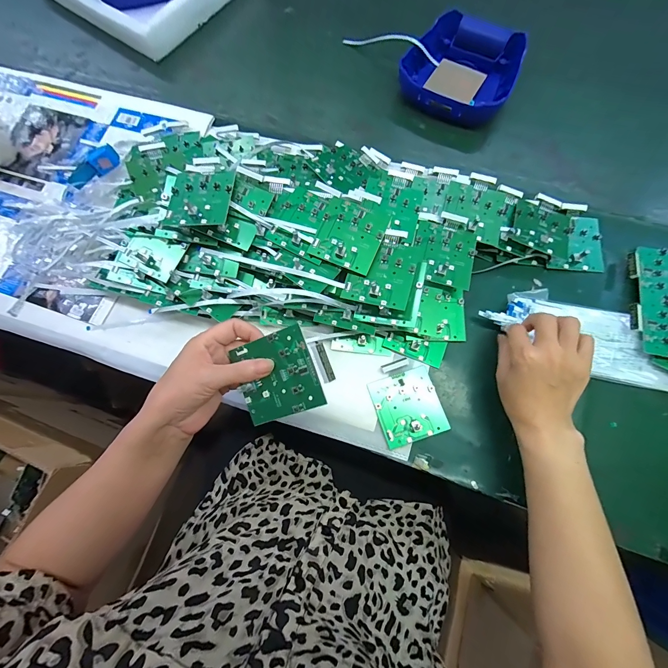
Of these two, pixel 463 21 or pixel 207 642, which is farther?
pixel 463 21

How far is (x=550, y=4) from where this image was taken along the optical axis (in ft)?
1.894

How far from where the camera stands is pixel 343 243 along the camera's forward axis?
38.7 centimetres

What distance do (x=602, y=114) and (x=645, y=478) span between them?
540mm

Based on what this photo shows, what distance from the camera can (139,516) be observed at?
0.313m

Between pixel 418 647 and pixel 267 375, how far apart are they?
1.049ft

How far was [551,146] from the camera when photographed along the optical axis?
1.701 feet

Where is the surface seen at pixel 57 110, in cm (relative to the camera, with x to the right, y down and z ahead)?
(-46.8, -37.8, 55.9)

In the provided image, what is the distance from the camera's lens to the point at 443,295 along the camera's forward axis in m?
0.424

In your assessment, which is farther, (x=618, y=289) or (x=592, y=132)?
(x=592, y=132)

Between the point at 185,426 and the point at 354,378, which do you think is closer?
the point at 185,426

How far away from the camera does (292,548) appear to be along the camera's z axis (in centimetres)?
33.0

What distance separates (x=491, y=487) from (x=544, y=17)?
77.5cm

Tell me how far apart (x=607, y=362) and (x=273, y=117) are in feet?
1.950

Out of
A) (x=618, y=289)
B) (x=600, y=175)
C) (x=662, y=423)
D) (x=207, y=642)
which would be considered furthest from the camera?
(x=600, y=175)

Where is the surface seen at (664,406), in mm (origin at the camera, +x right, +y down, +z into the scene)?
(389, 85, 389)

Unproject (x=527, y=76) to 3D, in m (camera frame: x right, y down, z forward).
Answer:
(0.323, -0.430, 0.552)

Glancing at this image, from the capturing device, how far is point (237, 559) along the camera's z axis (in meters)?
0.297

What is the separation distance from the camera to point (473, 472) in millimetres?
374

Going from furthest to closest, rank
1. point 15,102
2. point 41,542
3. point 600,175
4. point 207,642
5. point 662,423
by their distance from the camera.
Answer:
point 15,102 → point 600,175 → point 662,423 → point 41,542 → point 207,642

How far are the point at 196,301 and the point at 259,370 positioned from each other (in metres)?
0.170

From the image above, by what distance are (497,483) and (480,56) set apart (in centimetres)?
64.8

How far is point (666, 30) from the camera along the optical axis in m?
0.571
